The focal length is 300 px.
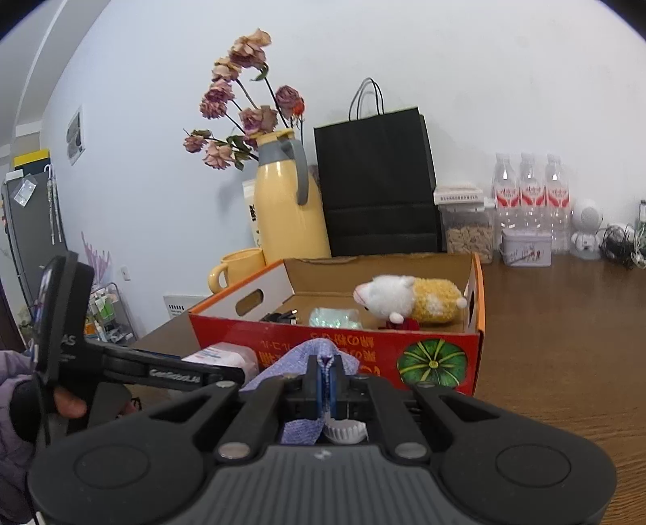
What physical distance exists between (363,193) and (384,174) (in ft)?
0.211

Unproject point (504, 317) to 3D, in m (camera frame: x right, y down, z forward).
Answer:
(0.238, 0.035, 0.346)

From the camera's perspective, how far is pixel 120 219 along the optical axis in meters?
1.286

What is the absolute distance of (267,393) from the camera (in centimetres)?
8.5

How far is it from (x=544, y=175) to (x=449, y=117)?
0.833 ft

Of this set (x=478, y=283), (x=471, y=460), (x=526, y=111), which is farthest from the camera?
(x=526, y=111)

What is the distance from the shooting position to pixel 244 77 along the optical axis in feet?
2.383

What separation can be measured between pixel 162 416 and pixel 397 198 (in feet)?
1.974

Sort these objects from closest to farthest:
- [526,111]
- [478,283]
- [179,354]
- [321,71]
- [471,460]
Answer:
[471,460] < [478,283] < [179,354] < [526,111] < [321,71]

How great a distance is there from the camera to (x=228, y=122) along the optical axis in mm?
821

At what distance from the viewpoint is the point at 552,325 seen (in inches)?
11.71

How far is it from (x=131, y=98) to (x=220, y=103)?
850mm

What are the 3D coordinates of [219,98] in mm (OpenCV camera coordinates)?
(-229, -418, 527)

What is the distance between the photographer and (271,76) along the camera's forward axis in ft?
2.283

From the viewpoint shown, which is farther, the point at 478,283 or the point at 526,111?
the point at 526,111

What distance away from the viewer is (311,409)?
0.090 metres

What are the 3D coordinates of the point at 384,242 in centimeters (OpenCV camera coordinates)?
(13.0, -10.5, 63.8)

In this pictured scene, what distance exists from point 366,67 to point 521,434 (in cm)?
79.7

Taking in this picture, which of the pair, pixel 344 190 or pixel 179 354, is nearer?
pixel 179 354

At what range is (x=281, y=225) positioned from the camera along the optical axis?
1.856ft

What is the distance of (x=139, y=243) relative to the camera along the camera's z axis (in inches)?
49.77

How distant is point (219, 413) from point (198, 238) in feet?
3.638
